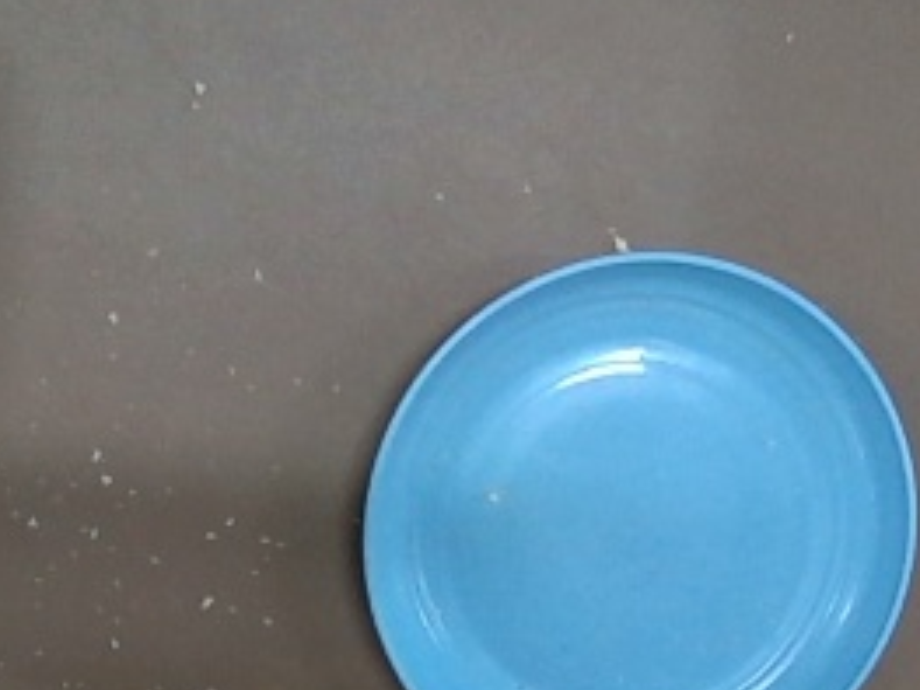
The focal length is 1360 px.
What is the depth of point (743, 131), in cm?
47.9
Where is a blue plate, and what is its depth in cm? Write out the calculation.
Location: (638, 523)
Opposite edges: (365, 528), (914, 528)
Apparent size = 914 - 365 = 549 px
True size: about 19.8 cm
Depth = focal length * true size / apparent size = 1360 * 19.8 / 549 = 49.0 cm
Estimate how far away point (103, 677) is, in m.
0.490
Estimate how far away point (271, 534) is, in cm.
48.7
